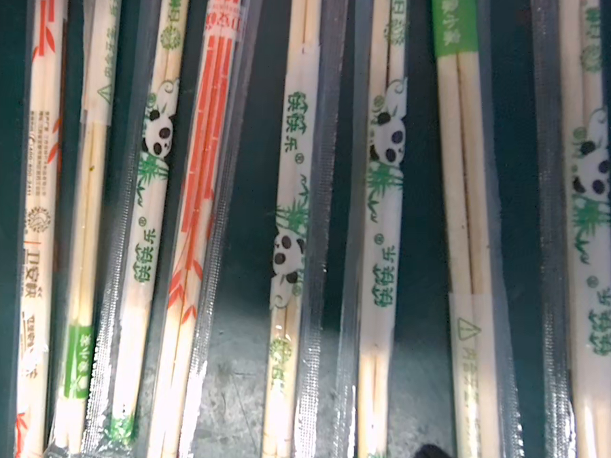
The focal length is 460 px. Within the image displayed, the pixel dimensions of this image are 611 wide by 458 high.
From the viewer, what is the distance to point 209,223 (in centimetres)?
16.7

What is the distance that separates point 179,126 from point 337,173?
0.198 feet

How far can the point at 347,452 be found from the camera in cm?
17.4

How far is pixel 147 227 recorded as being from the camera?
165 millimetres

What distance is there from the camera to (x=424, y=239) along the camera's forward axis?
17.3 cm

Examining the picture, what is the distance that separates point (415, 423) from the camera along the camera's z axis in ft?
0.577

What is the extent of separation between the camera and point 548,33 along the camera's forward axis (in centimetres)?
17.3

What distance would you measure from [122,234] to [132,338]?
0.038m

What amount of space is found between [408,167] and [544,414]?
0.087 metres

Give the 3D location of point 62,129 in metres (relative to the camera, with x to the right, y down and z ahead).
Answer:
(-0.096, -0.037, 0.165)

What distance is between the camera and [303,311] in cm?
17.1

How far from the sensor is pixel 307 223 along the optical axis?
170 mm

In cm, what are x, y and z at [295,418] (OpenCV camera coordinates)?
(-0.5, 6.4, 17.2)

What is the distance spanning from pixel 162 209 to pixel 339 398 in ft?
0.298

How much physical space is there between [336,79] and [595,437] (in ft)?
0.450

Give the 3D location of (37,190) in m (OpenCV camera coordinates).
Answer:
(-0.105, -0.014, 0.161)

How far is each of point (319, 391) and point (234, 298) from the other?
0.142ft

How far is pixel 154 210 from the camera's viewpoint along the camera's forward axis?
16.5 centimetres
